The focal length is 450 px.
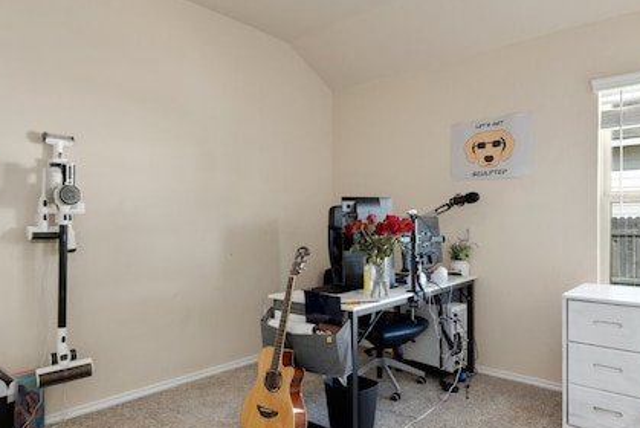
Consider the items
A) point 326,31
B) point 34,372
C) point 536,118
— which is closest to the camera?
point 34,372

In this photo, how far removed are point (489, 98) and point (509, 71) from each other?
226mm

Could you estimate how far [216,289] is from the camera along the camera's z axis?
11.4ft

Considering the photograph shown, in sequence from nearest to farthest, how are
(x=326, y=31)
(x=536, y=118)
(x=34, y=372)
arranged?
(x=34, y=372), (x=536, y=118), (x=326, y=31)

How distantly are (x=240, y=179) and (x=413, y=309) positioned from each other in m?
1.67

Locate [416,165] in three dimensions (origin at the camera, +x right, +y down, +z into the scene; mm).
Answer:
(806, -401, 3819)

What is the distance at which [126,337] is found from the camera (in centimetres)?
295

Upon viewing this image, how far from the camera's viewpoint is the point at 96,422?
8.58 feet

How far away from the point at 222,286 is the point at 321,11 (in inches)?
87.7

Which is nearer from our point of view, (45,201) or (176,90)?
(45,201)

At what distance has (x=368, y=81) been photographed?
13.6 ft

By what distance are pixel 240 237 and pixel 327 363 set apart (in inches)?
64.6

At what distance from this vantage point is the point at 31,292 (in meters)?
2.57

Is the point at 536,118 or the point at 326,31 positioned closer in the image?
the point at 536,118

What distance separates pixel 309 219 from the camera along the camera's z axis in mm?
4195

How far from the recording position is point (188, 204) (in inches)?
130

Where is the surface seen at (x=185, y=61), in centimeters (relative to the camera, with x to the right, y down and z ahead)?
(-98, -110, 331)

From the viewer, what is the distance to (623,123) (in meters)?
2.91

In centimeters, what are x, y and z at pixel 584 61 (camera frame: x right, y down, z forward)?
(174, -100, 302)

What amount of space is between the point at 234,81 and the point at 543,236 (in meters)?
2.58

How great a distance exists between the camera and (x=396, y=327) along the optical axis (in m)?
3.02

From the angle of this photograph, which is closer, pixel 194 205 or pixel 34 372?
pixel 34 372

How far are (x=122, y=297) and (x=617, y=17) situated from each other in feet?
11.9
